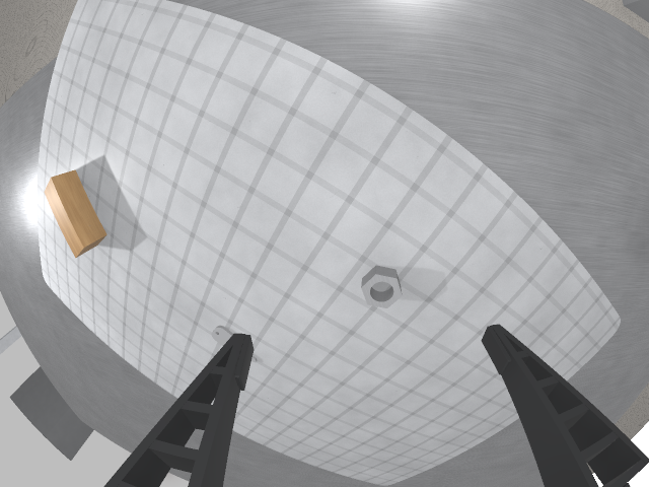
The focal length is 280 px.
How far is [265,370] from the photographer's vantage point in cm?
26.6

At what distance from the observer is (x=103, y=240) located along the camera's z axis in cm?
24.1

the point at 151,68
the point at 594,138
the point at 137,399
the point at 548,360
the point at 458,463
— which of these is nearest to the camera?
the point at 594,138

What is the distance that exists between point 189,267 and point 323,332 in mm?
130

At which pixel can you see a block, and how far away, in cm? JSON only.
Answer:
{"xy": [74, 212], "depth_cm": 20.4}

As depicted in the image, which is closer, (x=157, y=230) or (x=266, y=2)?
(x=266, y=2)

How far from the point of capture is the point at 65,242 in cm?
26.0

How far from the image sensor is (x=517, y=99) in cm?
13.9

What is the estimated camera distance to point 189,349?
0.28 metres

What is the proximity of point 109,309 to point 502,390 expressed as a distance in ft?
1.55

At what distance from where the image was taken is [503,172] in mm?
160

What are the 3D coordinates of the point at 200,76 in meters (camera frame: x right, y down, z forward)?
(-0.089, -0.119, 0.166)

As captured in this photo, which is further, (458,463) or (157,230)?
(458,463)

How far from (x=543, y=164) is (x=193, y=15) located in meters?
0.27

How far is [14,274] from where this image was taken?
351mm

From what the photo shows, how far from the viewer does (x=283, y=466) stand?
14.62 inches

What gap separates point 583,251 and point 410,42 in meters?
0.21

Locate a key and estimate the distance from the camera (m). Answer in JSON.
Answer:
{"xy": [223, 336], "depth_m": 0.251}

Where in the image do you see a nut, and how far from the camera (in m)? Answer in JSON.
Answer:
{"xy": [382, 295], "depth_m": 0.202}

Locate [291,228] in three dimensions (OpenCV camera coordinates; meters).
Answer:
(-0.023, -0.010, 0.200)
